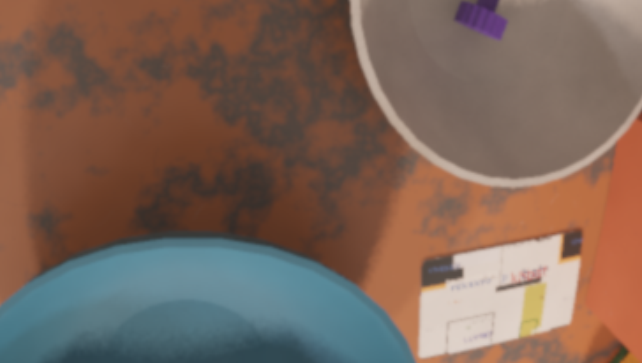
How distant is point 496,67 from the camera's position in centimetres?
24.6

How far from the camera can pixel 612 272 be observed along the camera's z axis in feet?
0.93

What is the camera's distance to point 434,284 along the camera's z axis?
0.28m

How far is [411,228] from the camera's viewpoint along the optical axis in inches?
10.54

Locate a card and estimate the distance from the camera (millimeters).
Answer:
(498, 293), 290 millimeters

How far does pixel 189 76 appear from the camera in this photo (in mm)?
225

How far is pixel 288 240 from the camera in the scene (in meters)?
0.26
